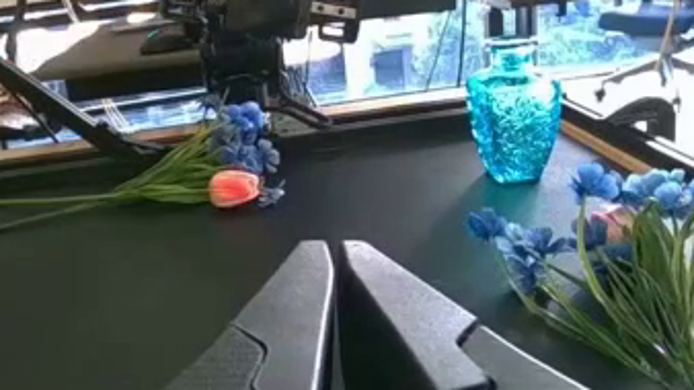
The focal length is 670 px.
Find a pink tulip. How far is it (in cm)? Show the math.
Pixel: (233, 185)
Edges: (208, 189), (259, 189)
Size in the image = 259 − 208 = 51 px
Real size ≈ 4.7 cm
Depth = focal length × real size / size in the image = 670 × 4.7 / 51 = 61.7 cm
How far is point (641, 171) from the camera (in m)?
0.59
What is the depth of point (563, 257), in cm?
47.1
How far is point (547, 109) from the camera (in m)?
0.58
